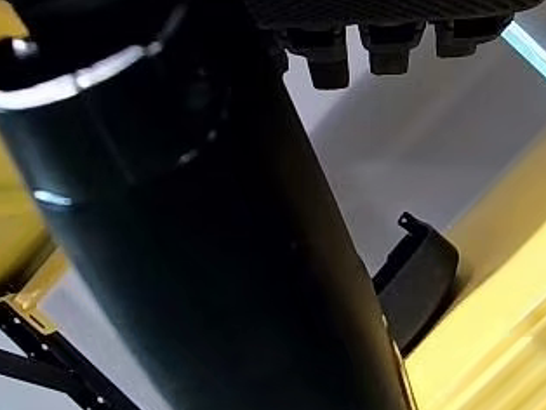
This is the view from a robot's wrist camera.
Measured point to point, the surface at (339, 384) and the surface at (106, 172) are 3.8 centimetres apart.
The distance from the camera to the surface at (176, 377) is 6.5 centimetres.
Straight-line distance, the surface at (176, 377) to the surface at (374, 369): 2.5 centimetres.
By my estimate, the surface at (106, 172) is 5.2 centimetres from the camera.
From the lens, the surface at (383, 403) is about 7.1 centimetres away.
The surface at (339, 384) appears at a camera distance of 6.6 centimetres.
By my estimate, the surface at (68, 82) is 5.1 centimetres from the camera.
distance from the surface at (68, 82) to the surface at (383, 403) is roughly 5.5 centimetres
